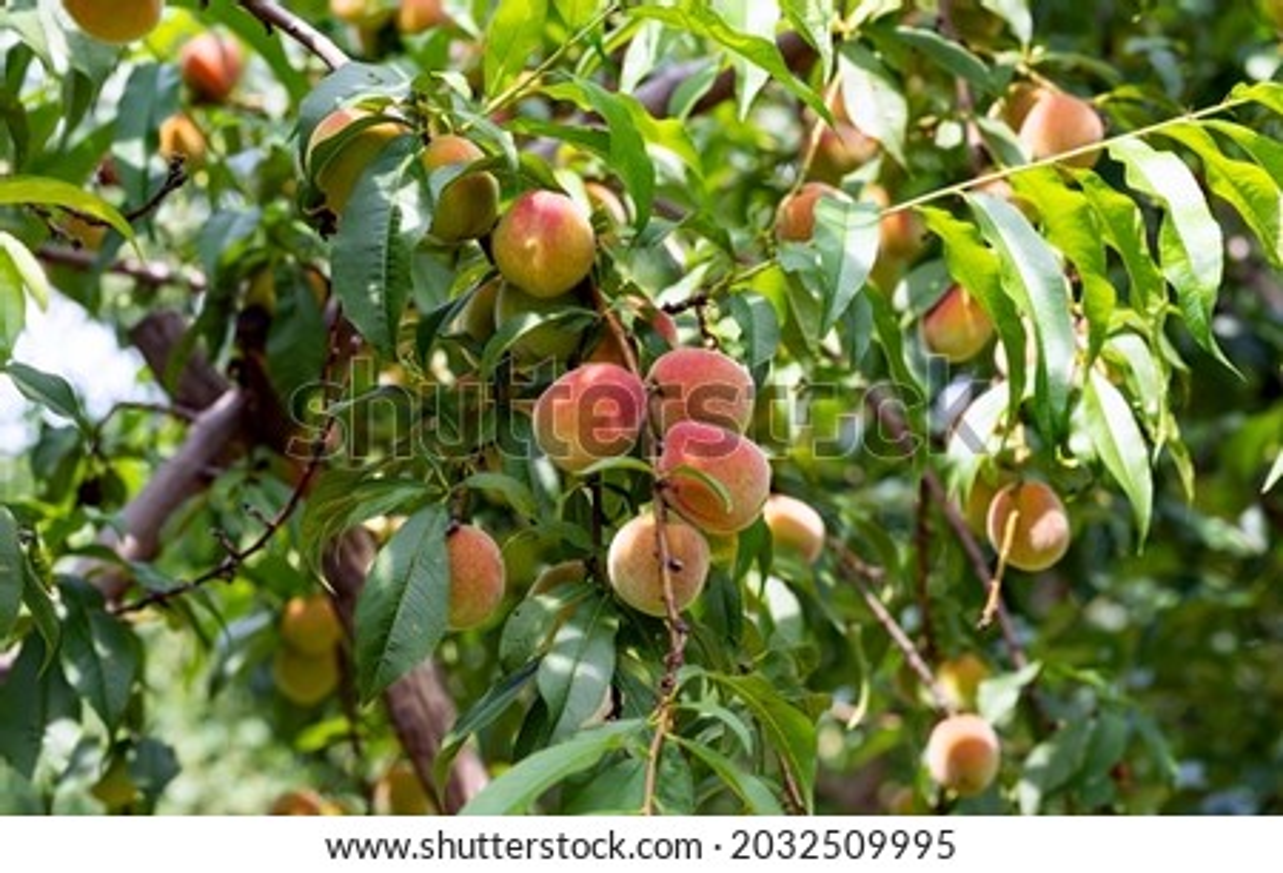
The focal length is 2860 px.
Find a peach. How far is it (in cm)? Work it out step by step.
Pixel: (588, 415)
Opposite edges: (540, 446), (640, 380)
Apparent span = sqrt((640 - 540)**2 + (446 - 380)**2) = 120 px
True span ~ 5.8 cm
Distance from the camera = focal length * true span / apparent span = 2860 * 5.8 / 120 = 138.2 cm
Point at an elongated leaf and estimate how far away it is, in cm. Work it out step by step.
Pixel: (1036, 300)
Opposite edges: (999, 198), (1062, 432)
Apparent span = sqrt((1062 - 999)**2 + (432 - 198)**2) = 242 px
True span ~ 11.8 cm
Distance from the camera = focal length * true span / apparent span = 2860 * 11.8 / 242 = 139.5 cm
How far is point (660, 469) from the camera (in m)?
1.378
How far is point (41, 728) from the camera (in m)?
1.731
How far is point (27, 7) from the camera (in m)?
1.581
